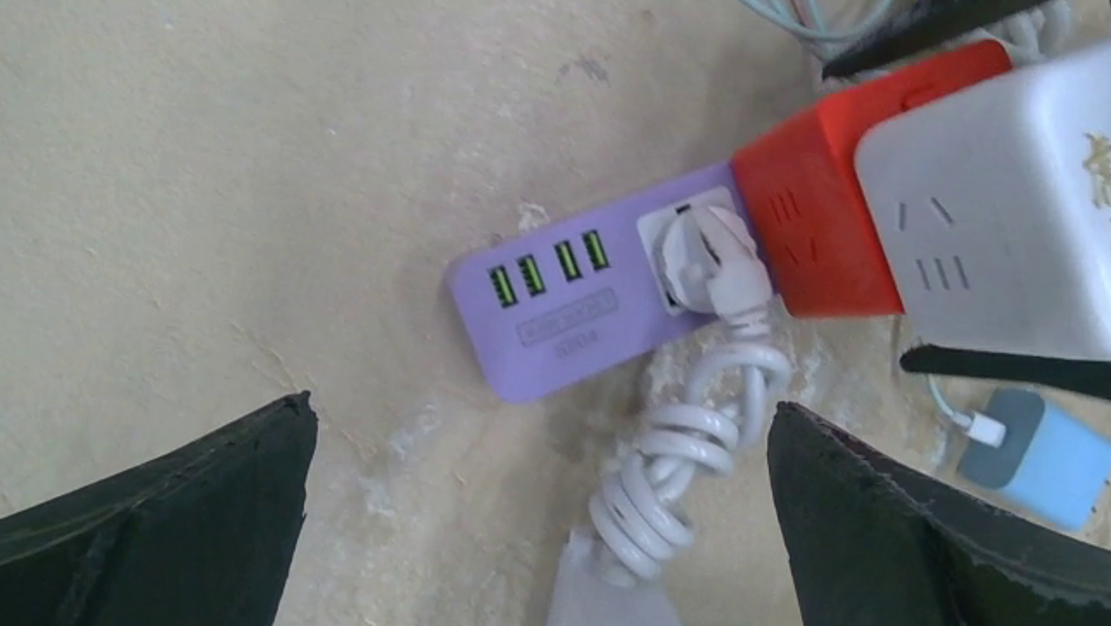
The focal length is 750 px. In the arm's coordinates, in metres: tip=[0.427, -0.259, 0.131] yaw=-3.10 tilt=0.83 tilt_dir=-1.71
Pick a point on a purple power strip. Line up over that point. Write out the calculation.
Purple power strip: at (546, 338)
Going straight down, the gripper lands at: (499, 365)
Gap right in the image ≈ 0.014 m
Gap up in the image ≈ 0.008 m
Image right, in the arm's axes = (cos(yaw), sin(yaw)) = (cos(-3.10), sin(-3.10)) = (-0.999, -0.042)
Image up, in the arm's axes = (-sin(yaw), cos(yaw)) = (0.042, -0.999)
Move = gap right × image right + gap up × image up = 0.014 × (-0.999, -0.042) + 0.008 × (0.042, -0.999) = (-0.014, -0.009) m
Goal = tip + move = (0.427, -0.259) + (-0.014, -0.009) = (0.413, -0.268) m
Distance to move = √((-0.014)² + (-0.009)²) = 0.017 m
Lined up already (within 0.02 m)? 0.017 < 0.02, so yes
